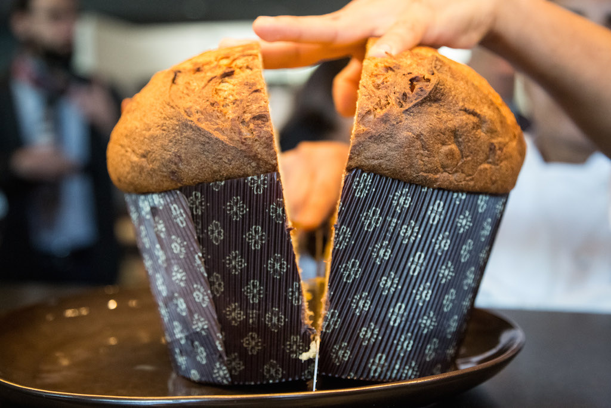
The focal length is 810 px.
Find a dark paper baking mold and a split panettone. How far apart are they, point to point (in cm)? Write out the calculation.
Dark paper baking mold: at (404, 276), depth ≈ 42.5 cm
Split panettone: at (376, 218), depth ≈ 41.0 cm
Offset across the image ≈ 3.5 cm
Depth offset = 42.5 - 41.0 = 1.5 cm
Total distance = √(offset across the image² + depth offset²) = √(3.5² + 1.5²) = 3.8 cm
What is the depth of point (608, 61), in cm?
50.2
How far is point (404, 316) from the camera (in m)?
0.43
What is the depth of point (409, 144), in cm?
40.4
